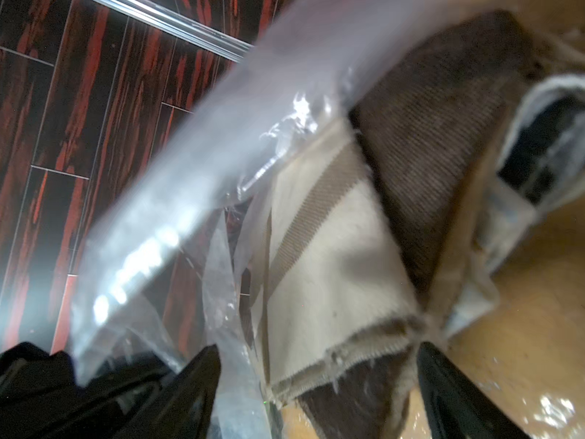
The spot at pixel (339, 240) is how far from the camera? I need it in cm. -> about 12.4 centimetres
The spot at pixel (196, 97) is how far from the camera? I need it in cm. -> about 72.2 centimetres
The spot at pixel (496, 396) is how far from the camera? I need it in cm. -> about 12.8 centimetres
The spot at pixel (441, 114) is how far from the camera? I need it in cm. -> about 9.9 centimetres
The spot at pixel (26, 183) is how far from the camera? I need it in cm. -> about 64.3 centimetres
The spot at pixel (546, 289) is how far from the camera? I need it in cm. -> about 11.6 centimetres
Estimate the distance that separates the spot at pixel (339, 240) and the spot at pixel (26, 183). I need it in cm. -> about 85.1 centimetres
